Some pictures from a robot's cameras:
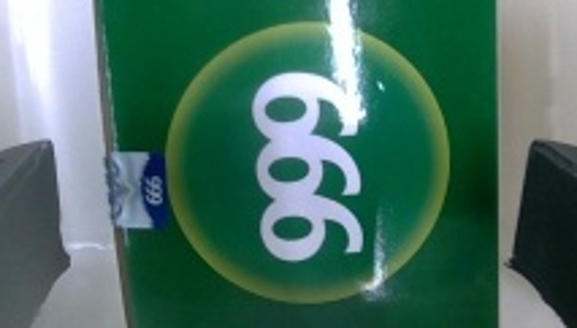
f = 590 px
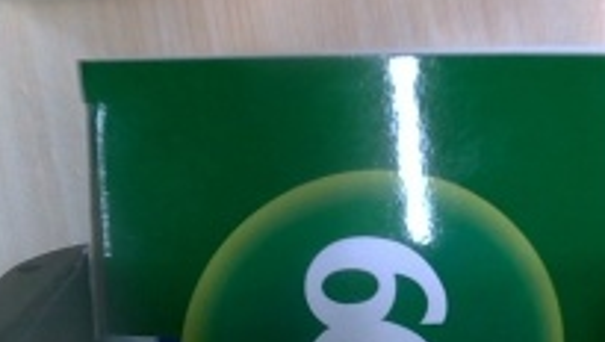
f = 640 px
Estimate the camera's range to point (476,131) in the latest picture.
3.1 inches.
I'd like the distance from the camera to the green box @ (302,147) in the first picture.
4.4 inches.
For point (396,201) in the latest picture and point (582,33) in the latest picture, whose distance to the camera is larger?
Point (582,33) in the latest picture.
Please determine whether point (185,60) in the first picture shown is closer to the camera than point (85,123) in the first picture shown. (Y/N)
Y.
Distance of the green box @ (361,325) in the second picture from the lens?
3.2 inches.
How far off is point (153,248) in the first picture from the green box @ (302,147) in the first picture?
1.4 inches.
